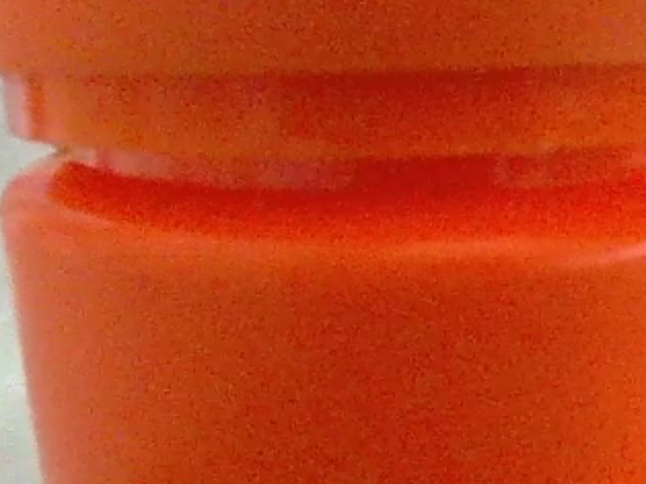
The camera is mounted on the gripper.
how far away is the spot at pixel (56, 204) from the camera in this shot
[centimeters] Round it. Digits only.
5
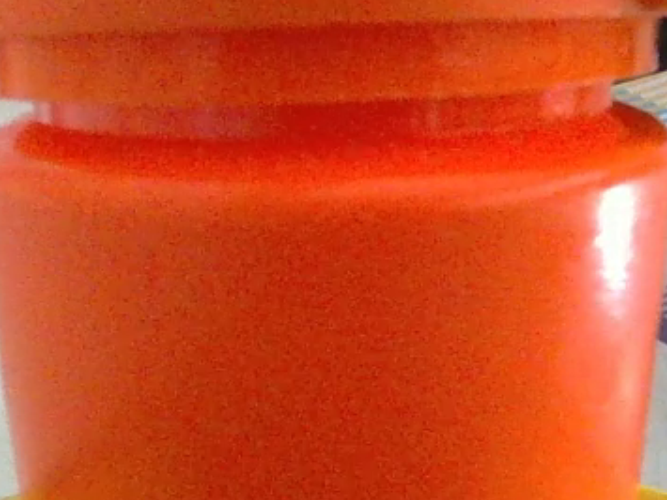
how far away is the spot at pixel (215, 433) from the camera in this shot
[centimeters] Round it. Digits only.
5
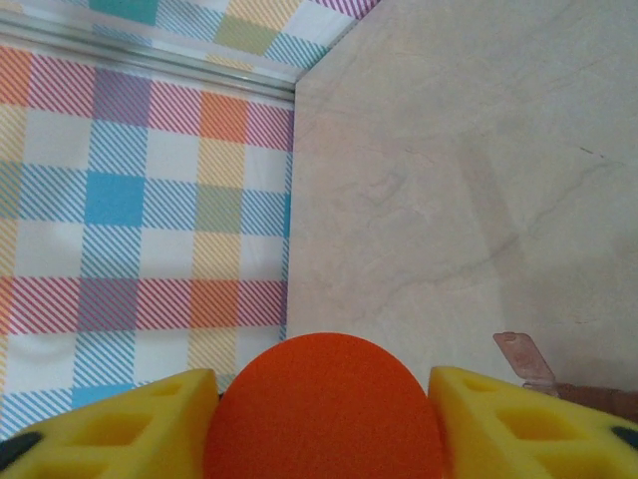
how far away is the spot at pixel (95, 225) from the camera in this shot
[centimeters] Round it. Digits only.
64
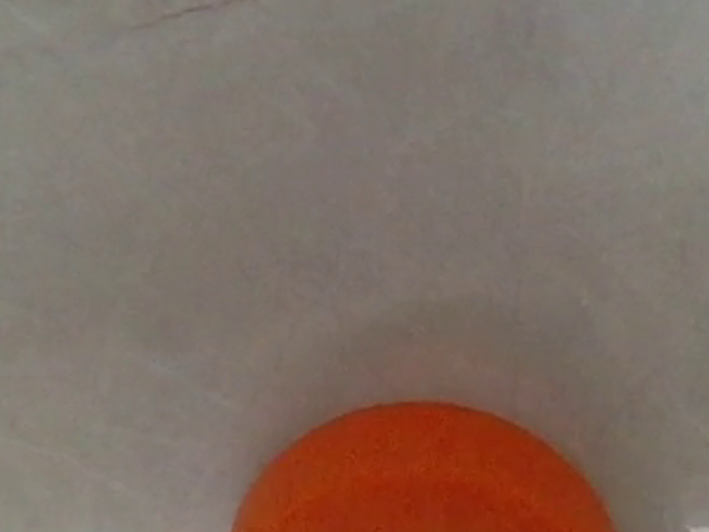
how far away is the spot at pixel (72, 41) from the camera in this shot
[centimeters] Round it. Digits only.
11
